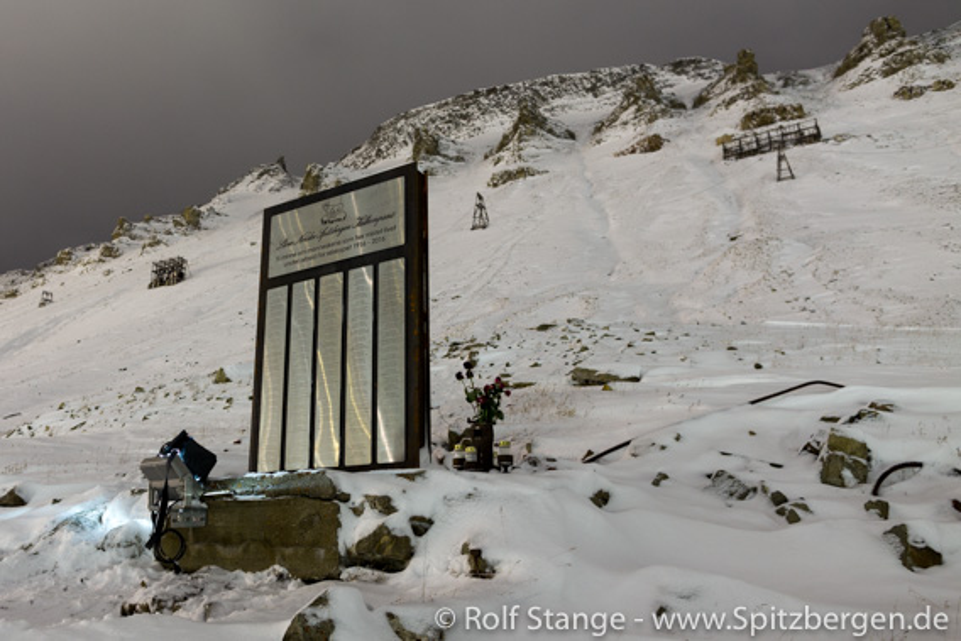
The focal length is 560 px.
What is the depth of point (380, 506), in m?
5.049
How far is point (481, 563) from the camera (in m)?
4.352
